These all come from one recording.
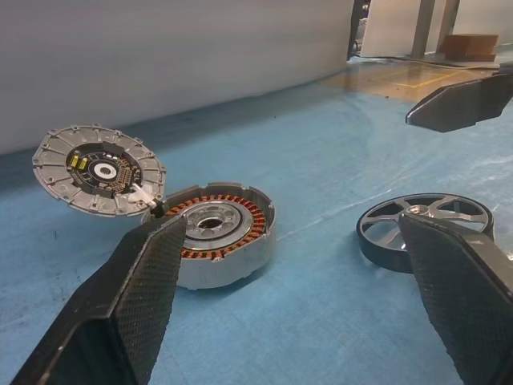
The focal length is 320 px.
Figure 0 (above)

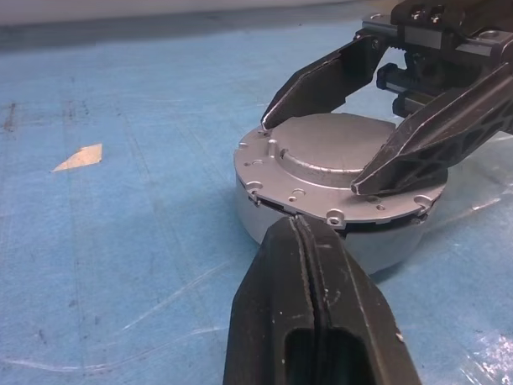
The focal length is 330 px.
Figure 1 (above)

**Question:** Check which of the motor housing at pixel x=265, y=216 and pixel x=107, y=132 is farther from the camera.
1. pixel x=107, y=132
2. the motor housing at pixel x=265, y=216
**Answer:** 1.

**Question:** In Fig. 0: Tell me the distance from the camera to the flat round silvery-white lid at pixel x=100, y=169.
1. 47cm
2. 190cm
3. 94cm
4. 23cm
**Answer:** 4.

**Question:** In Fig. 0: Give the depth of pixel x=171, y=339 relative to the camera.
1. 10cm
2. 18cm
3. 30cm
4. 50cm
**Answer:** 2.

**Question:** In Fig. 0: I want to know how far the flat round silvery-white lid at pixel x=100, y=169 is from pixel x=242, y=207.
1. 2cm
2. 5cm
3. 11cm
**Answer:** 3.

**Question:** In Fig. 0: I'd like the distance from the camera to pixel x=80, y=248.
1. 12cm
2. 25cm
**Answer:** 2.

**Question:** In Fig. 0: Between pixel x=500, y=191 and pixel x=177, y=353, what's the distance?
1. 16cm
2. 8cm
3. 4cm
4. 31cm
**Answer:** 4.

